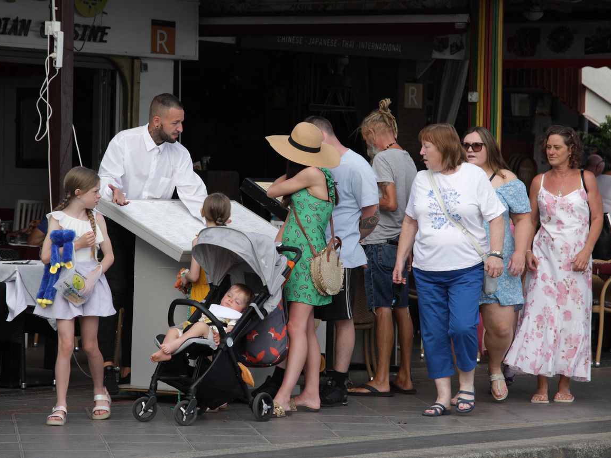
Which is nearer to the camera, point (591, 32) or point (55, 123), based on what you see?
point (55, 123)

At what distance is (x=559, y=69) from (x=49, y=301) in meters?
21.1

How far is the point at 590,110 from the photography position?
112ft

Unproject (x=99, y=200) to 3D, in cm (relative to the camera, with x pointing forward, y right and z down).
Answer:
(1208, -129, -18)

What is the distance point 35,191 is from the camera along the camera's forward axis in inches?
1081

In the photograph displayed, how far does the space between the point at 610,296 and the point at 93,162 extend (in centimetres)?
852

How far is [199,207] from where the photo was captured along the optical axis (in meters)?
13.2

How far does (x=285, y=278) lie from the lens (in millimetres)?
11359

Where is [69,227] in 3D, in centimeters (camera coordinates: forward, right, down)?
(1112, -136, -1)

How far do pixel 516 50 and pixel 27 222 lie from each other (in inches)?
302

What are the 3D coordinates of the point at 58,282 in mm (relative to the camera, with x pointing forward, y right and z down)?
(10911, -1400, 304)

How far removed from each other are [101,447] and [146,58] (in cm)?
1179

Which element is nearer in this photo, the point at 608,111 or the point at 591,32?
the point at 591,32

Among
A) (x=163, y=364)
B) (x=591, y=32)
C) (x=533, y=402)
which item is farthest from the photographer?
(x=591, y=32)

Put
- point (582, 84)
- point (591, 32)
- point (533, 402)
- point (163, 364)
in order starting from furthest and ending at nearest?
point (582, 84) → point (591, 32) → point (533, 402) → point (163, 364)

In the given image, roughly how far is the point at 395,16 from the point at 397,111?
19.9 ft

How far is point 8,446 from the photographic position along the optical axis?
9966mm

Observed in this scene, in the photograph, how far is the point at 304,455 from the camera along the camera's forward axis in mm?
9781

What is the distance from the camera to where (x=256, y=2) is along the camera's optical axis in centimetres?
2148

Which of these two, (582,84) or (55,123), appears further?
(582,84)

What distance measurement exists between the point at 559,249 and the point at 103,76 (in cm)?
1006

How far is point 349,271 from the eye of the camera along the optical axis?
489 inches

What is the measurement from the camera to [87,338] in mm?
11240
